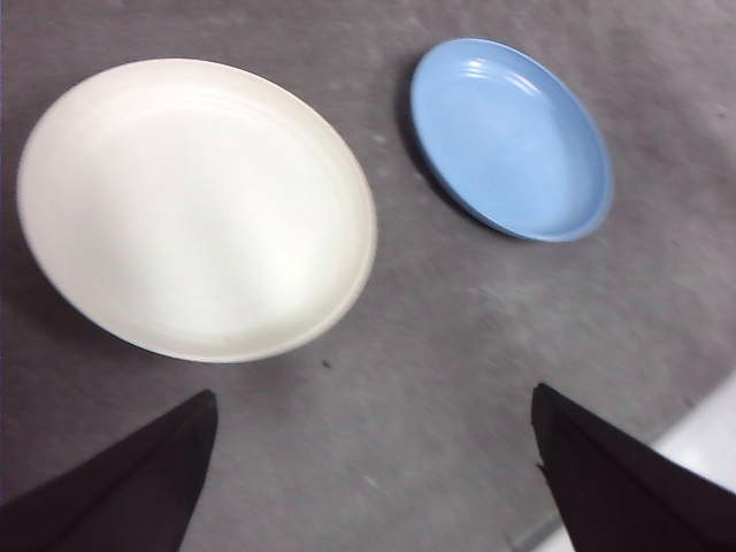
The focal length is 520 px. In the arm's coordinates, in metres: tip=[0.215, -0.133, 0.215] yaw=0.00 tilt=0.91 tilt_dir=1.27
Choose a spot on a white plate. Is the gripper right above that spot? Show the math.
White plate: pixel (196, 207)
Spot straight below the gripper: (250, 491)
Offset right in the picture: about -0.054 m
Offset up in the picture: about 0.165 m
Picture right, in the arm's axes = (cos(yaw), sin(yaw)) = (cos(0.00), sin(0.00)) = (1.000, 0.000)
Picture up, in the arm's axes = (-sin(yaw), cos(yaw)) = (0.000, 1.000)
Move = offset right * picture right + offset up * picture up = -0.054 * (1.000, 0.000) + 0.165 * (0.000, 1.000) = (-0.054, 0.165) m
Goal = tip + move = (0.215, -0.133) + (-0.054, 0.165) = (0.161, 0.032) m
Distance to move = sqrt((-0.054)^2 + 0.165^2) = 0.174 m
Lined up (within 0.02 m)? 0.174 >= 0.02, so no
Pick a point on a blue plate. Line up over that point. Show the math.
Blue plate: pixel (511, 137)
Spot straight below the gripper: (250, 491)
Offset right in the picture: about 0.200 m
Offset up in the picture: about 0.305 m
Picture right, in the arm's axes = (cos(yaw), sin(yaw)) = (cos(0.00), sin(0.00)) = (1.000, 0.000)
Picture up, in the arm's axes = (-sin(yaw), cos(yaw)) = (0.000, 1.000)
Move = offset right * picture right + offset up * picture up = 0.200 * (1.000, 0.000) + 0.305 * (0.000, 1.000) = (0.200, 0.305) m
Goal = tip + move = (0.215, -0.133) + (0.200, 0.305) = (0.415, 0.172) m
Distance to move = sqrt(0.200^2 + 0.305^2) = 0.365 m
Lined up already (within 0.02 m)? 0.365 >= 0.02, so no
